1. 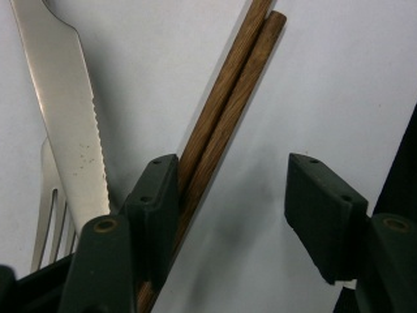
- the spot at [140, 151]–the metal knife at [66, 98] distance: 1.3in
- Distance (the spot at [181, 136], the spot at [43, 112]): 2.0in
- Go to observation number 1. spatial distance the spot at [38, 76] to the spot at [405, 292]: 4.6in
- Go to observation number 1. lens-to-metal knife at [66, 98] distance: 3.8in
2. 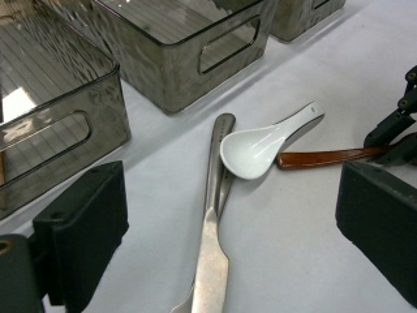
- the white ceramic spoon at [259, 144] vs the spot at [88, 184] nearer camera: The spot at [88, 184]
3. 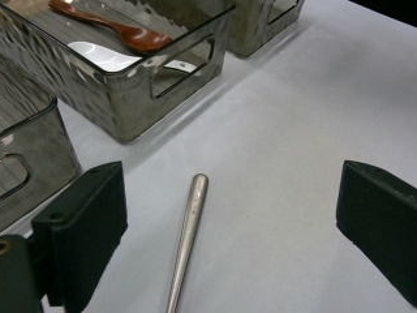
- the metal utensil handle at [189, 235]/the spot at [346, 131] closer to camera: The metal utensil handle at [189, 235]
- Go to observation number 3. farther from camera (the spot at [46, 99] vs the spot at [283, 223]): The spot at [283, 223]
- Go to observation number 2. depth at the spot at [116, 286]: 7.2in
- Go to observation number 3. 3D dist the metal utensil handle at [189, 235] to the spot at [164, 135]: 3.9in
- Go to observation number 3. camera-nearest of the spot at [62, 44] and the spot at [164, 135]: The spot at [62, 44]
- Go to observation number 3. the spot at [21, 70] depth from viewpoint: 7.1in
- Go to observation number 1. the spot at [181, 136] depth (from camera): 4.5in
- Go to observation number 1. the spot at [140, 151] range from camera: 4.5in
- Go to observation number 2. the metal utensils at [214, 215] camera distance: 8.0in
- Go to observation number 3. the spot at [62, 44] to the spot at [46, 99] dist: 1.9in
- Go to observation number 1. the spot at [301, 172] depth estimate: 3.3in
